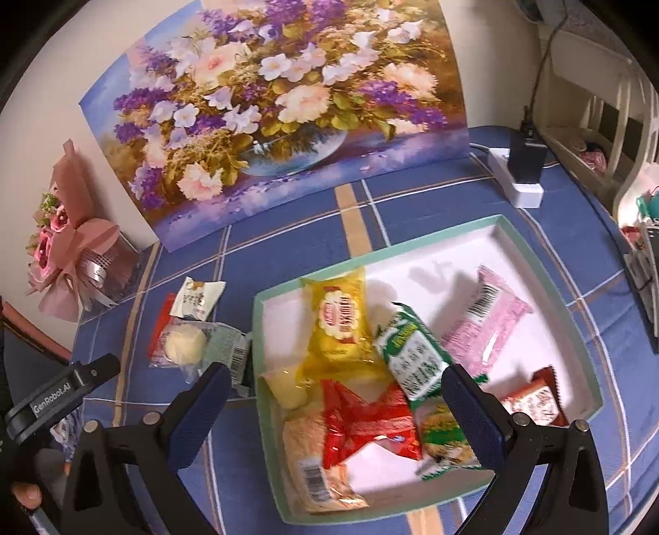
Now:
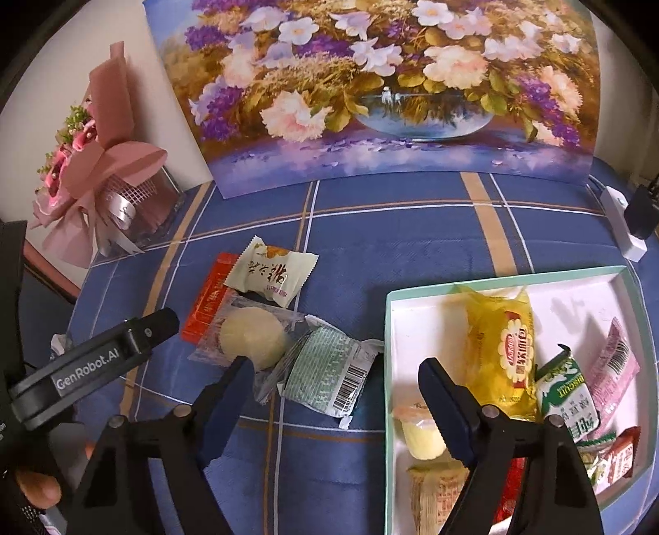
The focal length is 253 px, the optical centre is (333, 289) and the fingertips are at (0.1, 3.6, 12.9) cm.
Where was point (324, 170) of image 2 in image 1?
[231, 216]
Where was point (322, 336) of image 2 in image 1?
[218, 333]
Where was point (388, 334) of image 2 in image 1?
[257, 323]
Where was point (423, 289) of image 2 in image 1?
[280, 287]
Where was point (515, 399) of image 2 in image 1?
[342, 352]
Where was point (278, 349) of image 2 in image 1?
[201, 349]
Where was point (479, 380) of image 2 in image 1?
[313, 341]
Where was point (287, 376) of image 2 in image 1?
[202, 363]
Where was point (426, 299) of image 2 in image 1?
[289, 294]
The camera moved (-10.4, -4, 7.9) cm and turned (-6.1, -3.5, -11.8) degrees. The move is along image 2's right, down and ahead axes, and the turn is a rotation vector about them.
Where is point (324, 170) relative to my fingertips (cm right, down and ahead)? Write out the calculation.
Match in image 1: (231, 216)
Lens distortion: too large to triangulate
Depth: about 30.8 cm
Right of the camera: about -1.3 cm
Down from the camera: about -15.8 cm
From the fingertips = (right, down, depth) - fingertips = (-1.3, -15.8, 30.8) - (0.1, 3.6, 12.9) = (-1.4, -19.4, 17.9) cm
Between the fingers? no
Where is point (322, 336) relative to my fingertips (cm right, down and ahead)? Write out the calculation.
Match in image 1: (218, 333)
Lens distortion: too large to triangulate
Depth: about 17.9 cm
Right of the camera = (x - centre x) * depth / focal length = (322 - 333) * 17.9 / 253 = -0.8 cm
Down from the camera = (y - centre y) * depth / focal length = (336 - 289) * 17.9 / 253 = 3.3 cm
From the fingertips = (right, down, depth) - fingertips = (-0.8, 3.3, 17.9) - (0.1, 3.6, 12.9) = (-0.9, -0.3, 5.0) cm
Between the fingers? no
